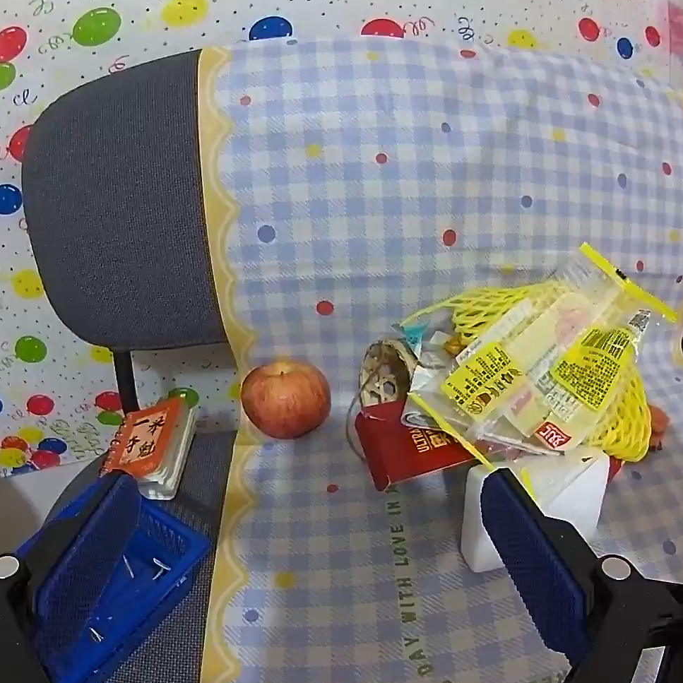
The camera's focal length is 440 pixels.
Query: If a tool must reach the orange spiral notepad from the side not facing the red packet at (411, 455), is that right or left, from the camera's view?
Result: Left
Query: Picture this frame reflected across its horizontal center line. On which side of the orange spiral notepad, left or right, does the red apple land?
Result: Right
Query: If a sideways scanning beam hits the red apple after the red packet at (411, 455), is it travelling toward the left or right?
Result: Left
